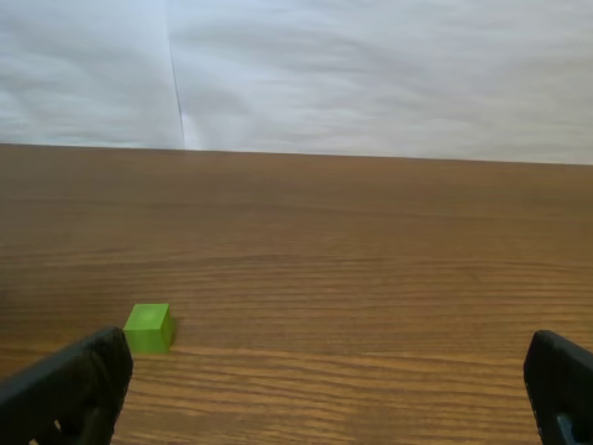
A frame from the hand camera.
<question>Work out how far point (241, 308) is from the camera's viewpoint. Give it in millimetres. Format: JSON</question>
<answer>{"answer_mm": 351}</answer>
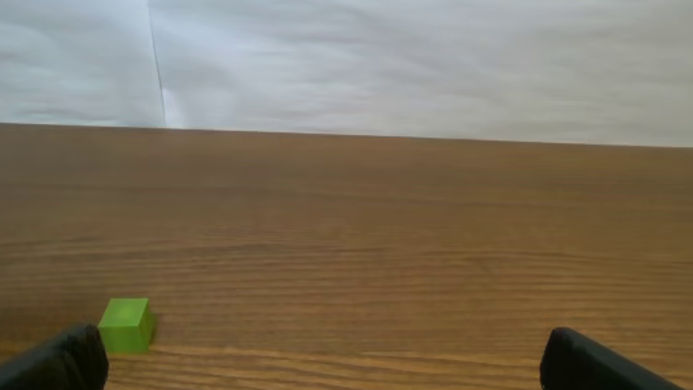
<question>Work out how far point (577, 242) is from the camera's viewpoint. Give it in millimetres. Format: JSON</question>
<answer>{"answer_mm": 442}</answer>
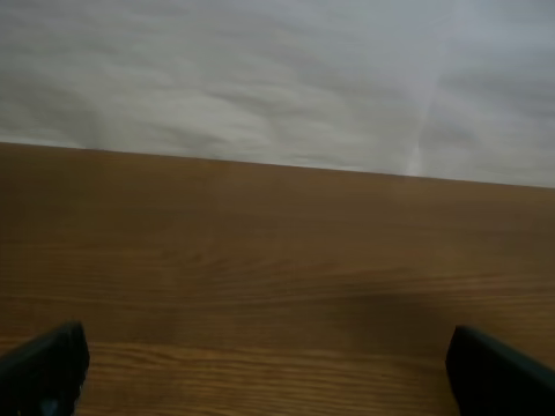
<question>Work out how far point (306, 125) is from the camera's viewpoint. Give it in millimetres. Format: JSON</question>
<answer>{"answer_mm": 624}</answer>
